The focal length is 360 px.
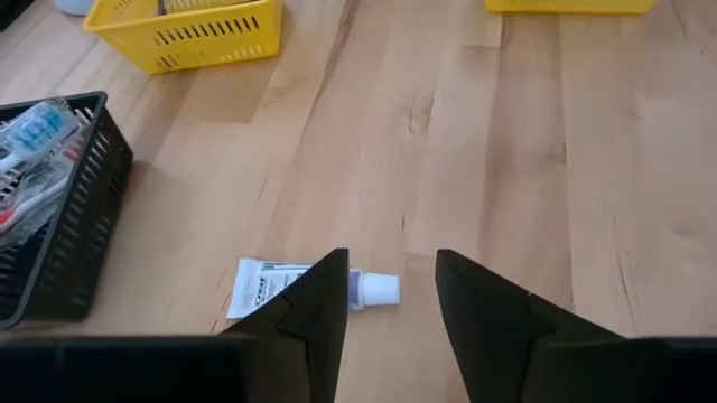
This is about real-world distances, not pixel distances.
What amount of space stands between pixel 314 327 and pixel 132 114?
32.0 centimetres

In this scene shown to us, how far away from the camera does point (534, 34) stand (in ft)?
0.971

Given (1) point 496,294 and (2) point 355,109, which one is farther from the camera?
(2) point 355,109

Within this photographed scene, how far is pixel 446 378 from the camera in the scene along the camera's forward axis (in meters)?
0.182

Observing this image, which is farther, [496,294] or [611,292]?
[611,292]

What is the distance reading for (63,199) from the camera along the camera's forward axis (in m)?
0.201

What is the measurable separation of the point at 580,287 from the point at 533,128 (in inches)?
4.42

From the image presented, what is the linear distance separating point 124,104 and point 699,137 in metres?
0.435

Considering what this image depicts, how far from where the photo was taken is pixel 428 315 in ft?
0.651

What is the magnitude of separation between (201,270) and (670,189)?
0.292m

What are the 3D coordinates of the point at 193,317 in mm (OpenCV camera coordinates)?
(-99, 67, 213)

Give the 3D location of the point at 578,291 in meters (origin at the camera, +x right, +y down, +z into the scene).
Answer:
(0.117, 0.047, 0.195)

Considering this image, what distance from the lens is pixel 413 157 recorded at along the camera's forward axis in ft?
0.821

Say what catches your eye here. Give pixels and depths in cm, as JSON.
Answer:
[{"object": "toothpaste tube", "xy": [268, 283], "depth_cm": 20.7}]

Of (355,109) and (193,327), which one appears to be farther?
(355,109)

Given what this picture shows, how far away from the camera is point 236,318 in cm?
20.7

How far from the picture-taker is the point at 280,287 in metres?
0.203

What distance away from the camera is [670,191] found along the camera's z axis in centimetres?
21.6
